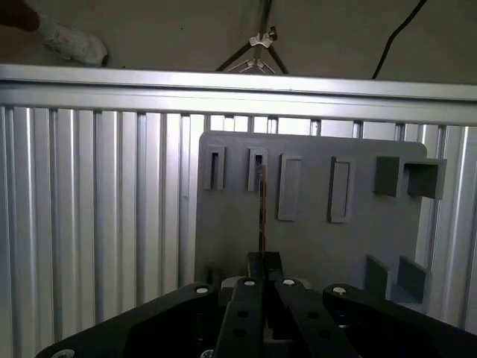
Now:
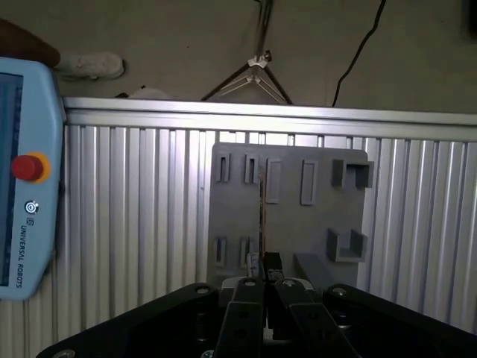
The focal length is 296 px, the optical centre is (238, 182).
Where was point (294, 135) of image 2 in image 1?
[319, 121]
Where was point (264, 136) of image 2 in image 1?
[276, 122]
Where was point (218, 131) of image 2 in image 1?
[208, 115]
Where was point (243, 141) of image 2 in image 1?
[245, 129]
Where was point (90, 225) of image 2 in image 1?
[24, 250]
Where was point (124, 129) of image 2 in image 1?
[70, 111]
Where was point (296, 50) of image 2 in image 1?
[303, 32]
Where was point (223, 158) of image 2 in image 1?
[215, 154]
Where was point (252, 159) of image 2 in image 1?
[258, 156]
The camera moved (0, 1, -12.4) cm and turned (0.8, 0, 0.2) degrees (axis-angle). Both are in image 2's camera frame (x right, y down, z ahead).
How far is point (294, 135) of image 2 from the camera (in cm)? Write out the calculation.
Same point in image 1: (319, 121)
Lens distortion: small
Corrected for the turn = (319, 121) rotated by (-0.8, 0, -0.2) degrees = (319, 125)
Parallax in x = 319 - 294 = 25 px
Pixels from centre = 319 - 238 = 81 px
Depth = (focal length * move right - pixels from centre * move ahead) / parallax = (296 * 0 - 81 * (-12.4)) / 25 = (0 - (-1004.4)) / 25 = 1004.4 / 25 = 40.2 cm
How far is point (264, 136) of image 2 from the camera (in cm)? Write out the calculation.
Same point in image 1: (276, 122)
Lens distortion: small
Corrected for the turn = (276, 122) rotated by (-0.8, 0, -0.2) degrees = (276, 126)
Parallax in x = 276 - 264 = 12 px
Pixels from centre = 276 - 238 = 38 px
Depth = (focal length * move right - pixels from centre * move ahead) / parallax = (296 * 0 - 38 * (-12.4)) / 12 = (0 - (-471.2)) / 12 = 471.2 / 12 = 39.3 cm
